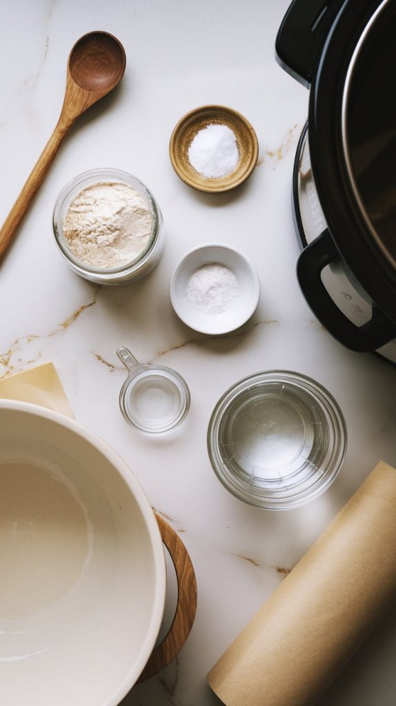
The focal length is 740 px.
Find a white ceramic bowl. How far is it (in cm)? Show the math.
Location: (243, 290)
Edge pixels: (212, 334), (218, 243)
Size in pixels = sqrt((218 - 212)^2 + (334 - 243)^2) = 91 px
Real size: about 7.8 cm
Distance from the camera = focal length * real size / size in pixels = 740 * 7.8 / 91 = 63.4 cm
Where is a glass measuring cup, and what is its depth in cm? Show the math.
Location: (152, 396)
Edge pixels: (120, 347), (174, 429)
Size in pixels = sqrt((174 - 120)^2 + (429 - 347)^2) = 98 px
Real size: about 8.5 cm
Distance from the camera = focal length * real size / size in pixels = 740 * 8.5 / 98 = 64.2 cm
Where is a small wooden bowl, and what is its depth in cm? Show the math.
Location: (190, 133)
Edge pixels: (170, 142), (257, 152)
Size in pixels = sqrt((257 - 170)^2 + (152 - 142)^2) = 88 px
Real size: about 7.6 cm
Distance from the camera = focal length * real size / size in pixels = 740 * 7.6 / 88 = 63.9 cm
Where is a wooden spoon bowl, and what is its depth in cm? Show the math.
Location: (96, 62)
Edge pixels: (90, 91), (104, 32)
Size in pixels = sqrt((104 - 90)^2 + (91 - 32)^2) = 61 px
Real size: about 5.3 cm
Distance from the camera = focal length * real size / size in pixels = 740 * 5.3 / 61 = 64.3 cm
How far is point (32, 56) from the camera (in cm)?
65.3
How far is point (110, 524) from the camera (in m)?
0.59
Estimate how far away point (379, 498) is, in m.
0.58
